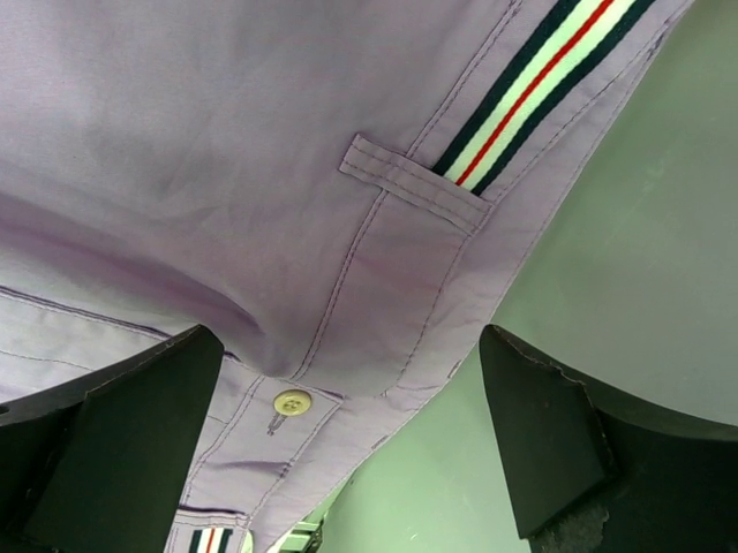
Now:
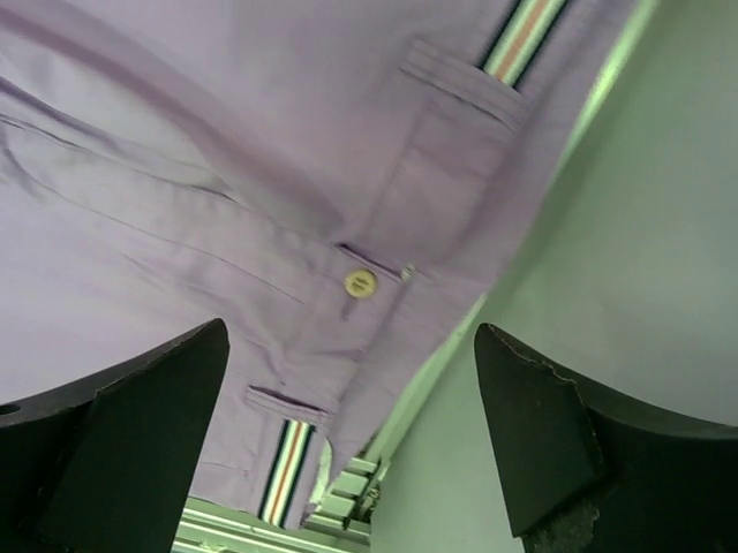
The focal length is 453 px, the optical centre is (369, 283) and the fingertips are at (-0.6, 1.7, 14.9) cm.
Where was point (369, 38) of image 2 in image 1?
[294, 134]
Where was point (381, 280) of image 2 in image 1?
[316, 400]
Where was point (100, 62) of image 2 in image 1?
out of view
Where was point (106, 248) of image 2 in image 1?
out of view
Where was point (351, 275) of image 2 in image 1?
[281, 396]
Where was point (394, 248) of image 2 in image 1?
[334, 375]
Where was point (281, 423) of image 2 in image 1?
[191, 533]
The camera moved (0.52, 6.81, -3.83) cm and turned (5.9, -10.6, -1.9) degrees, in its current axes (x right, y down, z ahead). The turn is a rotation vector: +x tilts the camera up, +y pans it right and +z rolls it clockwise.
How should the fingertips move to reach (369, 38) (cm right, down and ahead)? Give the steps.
In image 1: (294, 134)
Lens distortion: small
With the camera's turn undone = (294, 134) rotated by (-5.9, 10.6, 1.9) degrees = (383, 185)
Parallax in y = 185 - 38 = 147 px
Pixels from centre = 185 - 283 = -98 px
Depth = (focal length · move down - pixels from centre · move ahead) / parallax = (453 · 6.81 - (-98) · (-3.83)) / 147 = (3084.93 - 375.34) / 147 = 2709.59 / 147 = 18.4 cm
Right of the camera = (x - centre x) · depth / focal length = (369 - 369) · 18.4 / 453 = 0.0 cm
Down from the camera = (y - centre y) · depth / focal length = (38 - 283) · 18.4 / 453 = -10.0 cm
From the fingertips = (right, down, depth) - fingertips = (0.0, -10.0, 18.4) - (-0.6, 1.7, 14.9) = (0.6, -11.7, 3.5) cm
Between the fingers? no
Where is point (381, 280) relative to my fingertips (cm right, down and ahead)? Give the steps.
In image 1: (316, 400)
Lens distortion: small
With the camera's turn undone = (316, 400) rotated by (-5.9, 10.6, 1.9) degrees = (395, 450)
Parallax in y = 450 - 280 = 170 px
Pixels from centre = 450 - 283 = 167 px
Depth = (focal length · move down - pixels from centre · move ahead) / parallax = (453 · 6.81 - 167 · (-3.83)) / 170 = (3084.93 - (-639.61)) / 170 = 3724.54 / 170 = 21.9 cm
Right of the camera = (x - centre x) · depth / focal length = (381 - 369) · 21.9 / 453 = 0.6 cm
Down from the camera = (y - centre y) · depth / focal length = (280 - 283) · 21.9 / 453 = -0.1 cm
From the fingertips = (right, down, depth) - fingertips = (0.6, -0.1, 21.9) - (-0.6, 1.7, 14.9) = (1.2, -1.8, 7.0) cm
Between the fingers? no
